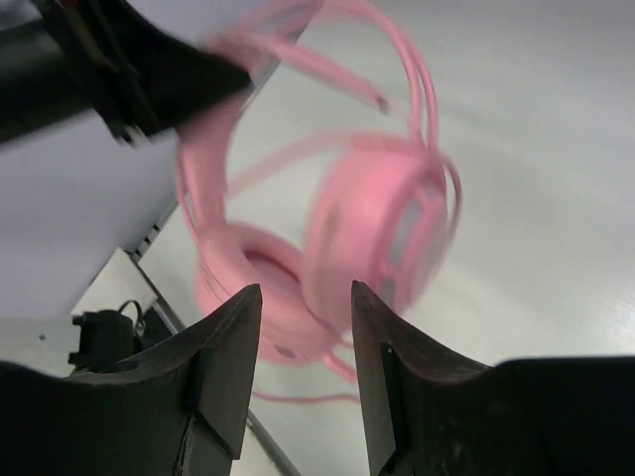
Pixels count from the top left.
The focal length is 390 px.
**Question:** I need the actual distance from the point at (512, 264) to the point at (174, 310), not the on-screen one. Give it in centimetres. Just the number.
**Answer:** 48.2

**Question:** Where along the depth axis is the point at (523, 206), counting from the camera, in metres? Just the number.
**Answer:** 0.404

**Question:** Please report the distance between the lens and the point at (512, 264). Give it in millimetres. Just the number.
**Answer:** 389

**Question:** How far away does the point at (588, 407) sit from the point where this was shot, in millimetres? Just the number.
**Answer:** 31

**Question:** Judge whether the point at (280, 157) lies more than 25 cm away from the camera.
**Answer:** Yes

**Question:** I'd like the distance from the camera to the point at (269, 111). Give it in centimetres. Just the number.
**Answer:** 67.5

